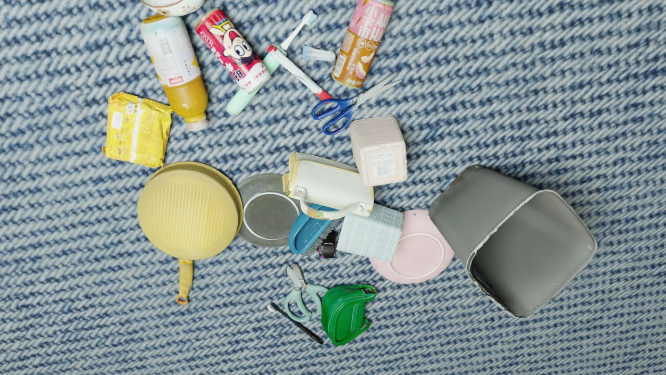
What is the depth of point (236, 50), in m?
0.737
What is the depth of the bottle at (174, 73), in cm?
78.2
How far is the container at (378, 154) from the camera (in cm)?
85.4
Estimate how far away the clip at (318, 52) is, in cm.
80.6
